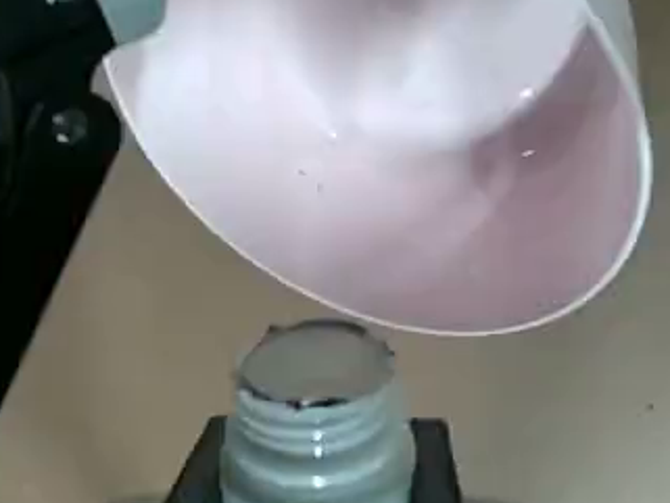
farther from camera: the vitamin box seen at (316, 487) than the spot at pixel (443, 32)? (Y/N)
N
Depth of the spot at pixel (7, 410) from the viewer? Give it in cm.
That's 54 centimetres.
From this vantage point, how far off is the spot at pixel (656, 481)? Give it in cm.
45 centimetres from the camera.
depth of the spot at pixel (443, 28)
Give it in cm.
24 centimetres from the camera.
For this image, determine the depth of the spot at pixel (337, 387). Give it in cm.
That's 13 centimetres.
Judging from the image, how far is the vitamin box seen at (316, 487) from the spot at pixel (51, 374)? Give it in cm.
Around 44 centimetres, point to point.
